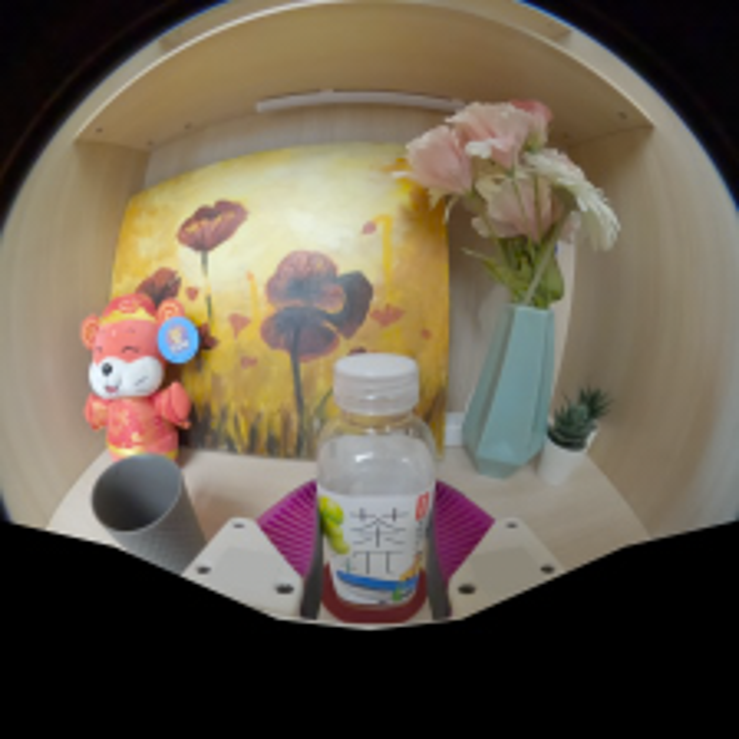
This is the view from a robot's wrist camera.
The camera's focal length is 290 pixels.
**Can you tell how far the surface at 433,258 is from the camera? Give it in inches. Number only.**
11.9

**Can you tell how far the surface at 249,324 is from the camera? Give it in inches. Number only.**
12.1

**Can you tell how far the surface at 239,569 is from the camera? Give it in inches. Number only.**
2.6

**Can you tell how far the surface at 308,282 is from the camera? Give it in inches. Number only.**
11.9

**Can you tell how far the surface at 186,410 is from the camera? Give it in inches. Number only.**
10.6

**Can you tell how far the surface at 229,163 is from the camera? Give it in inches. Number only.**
11.0

